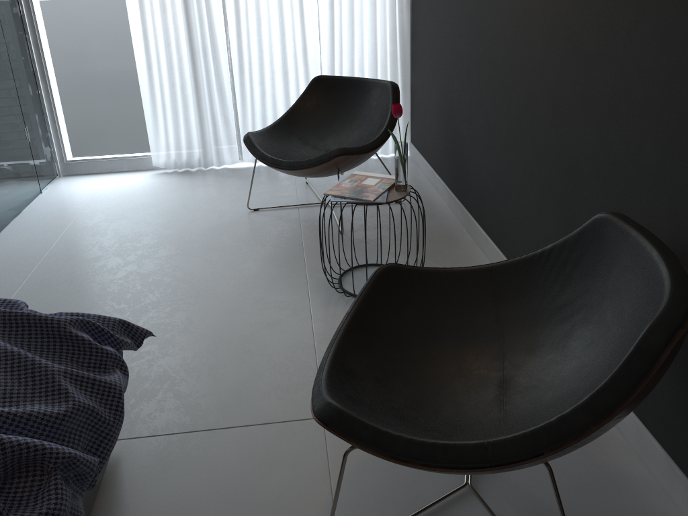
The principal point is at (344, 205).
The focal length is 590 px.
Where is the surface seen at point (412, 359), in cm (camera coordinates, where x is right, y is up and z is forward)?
(19, -42, 161)

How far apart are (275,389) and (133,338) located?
0.61 meters

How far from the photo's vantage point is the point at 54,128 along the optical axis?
4079 millimetres

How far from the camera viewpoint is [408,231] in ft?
10.2

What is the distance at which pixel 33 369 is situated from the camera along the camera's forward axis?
3.84 ft

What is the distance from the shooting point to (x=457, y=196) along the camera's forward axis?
3.23 m

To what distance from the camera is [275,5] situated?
392 centimetres

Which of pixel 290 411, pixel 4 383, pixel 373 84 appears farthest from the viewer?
pixel 373 84

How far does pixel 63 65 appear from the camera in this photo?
3990 mm

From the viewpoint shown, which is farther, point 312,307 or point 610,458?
point 312,307

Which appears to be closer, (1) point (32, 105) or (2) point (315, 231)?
(2) point (315, 231)

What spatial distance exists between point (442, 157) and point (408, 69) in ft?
3.08

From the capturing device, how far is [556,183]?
6.67 feet

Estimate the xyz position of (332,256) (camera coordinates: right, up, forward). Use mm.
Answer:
(-53, -250, 2860)

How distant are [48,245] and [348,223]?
5.18ft

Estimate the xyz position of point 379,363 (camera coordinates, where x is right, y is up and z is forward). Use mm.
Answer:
(93, -419, 1567)

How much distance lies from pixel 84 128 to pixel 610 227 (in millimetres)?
3695

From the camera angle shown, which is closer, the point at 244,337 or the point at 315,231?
the point at 244,337

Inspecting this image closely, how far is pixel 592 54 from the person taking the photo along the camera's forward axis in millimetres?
1738

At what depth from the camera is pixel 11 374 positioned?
1152 millimetres

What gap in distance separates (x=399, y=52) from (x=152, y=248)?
2.16m

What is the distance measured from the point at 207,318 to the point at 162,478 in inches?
31.8

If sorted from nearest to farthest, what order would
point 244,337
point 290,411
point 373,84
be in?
1. point 290,411
2. point 244,337
3. point 373,84
